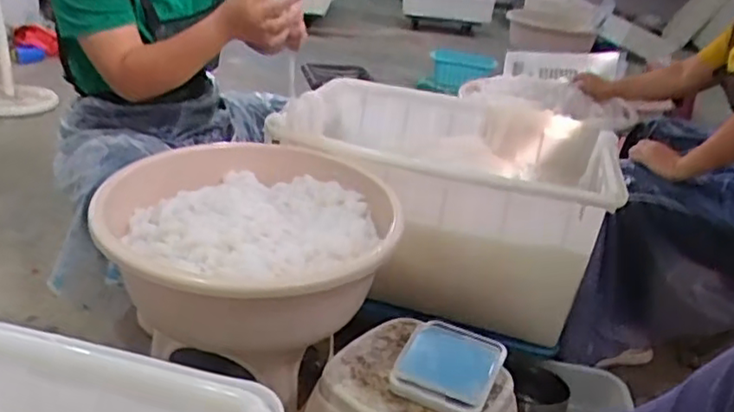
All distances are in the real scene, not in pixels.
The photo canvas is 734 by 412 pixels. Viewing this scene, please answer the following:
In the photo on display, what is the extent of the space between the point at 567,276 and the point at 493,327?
185 millimetres

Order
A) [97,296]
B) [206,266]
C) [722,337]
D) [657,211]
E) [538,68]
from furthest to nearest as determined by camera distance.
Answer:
[538,68]
[722,337]
[657,211]
[97,296]
[206,266]

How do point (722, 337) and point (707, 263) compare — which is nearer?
point (707, 263)

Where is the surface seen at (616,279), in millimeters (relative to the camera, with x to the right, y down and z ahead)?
(512, 150, 1328)

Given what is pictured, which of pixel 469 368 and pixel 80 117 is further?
pixel 80 117

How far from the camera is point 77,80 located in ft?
4.120

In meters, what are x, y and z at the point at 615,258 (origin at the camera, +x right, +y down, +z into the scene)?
(0.498, 0.105, 1.296)

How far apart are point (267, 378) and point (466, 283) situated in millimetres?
402

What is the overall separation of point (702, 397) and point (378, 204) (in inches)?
33.92

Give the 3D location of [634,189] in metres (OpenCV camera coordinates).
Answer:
(0.522, -0.033, 1.265)

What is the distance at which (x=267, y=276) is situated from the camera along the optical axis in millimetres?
846

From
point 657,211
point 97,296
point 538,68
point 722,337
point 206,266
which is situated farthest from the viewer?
point 538,68

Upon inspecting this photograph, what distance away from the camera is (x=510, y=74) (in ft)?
6.119

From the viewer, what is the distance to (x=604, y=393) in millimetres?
1264

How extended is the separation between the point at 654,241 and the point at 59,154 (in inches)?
48.22

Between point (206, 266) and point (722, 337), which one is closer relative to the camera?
point (206, 266)

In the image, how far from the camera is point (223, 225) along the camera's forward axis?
3.052 ft

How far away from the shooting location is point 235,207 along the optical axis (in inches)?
38.68

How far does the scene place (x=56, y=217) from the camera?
66.01 inches

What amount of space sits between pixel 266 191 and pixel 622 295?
2.551 ft

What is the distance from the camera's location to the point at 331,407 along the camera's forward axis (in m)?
0.897

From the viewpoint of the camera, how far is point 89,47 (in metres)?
1.171

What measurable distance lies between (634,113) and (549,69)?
0.311m
